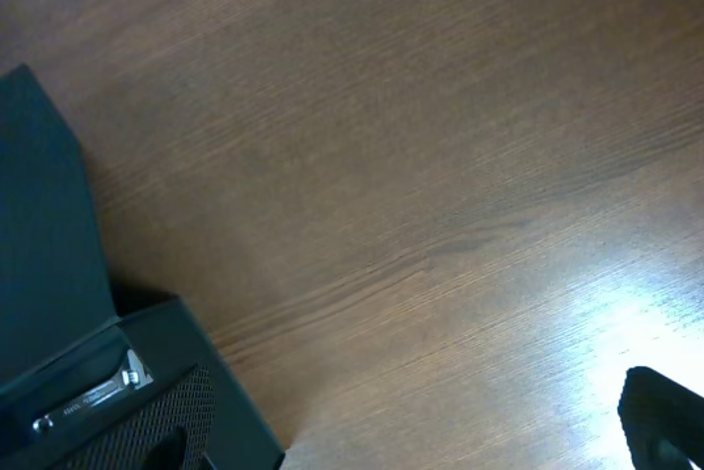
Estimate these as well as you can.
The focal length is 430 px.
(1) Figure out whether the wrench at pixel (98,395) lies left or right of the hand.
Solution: left
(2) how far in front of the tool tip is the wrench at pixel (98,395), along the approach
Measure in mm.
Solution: 222 mm
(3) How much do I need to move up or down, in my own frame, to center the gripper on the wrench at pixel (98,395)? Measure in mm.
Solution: 233 mm down
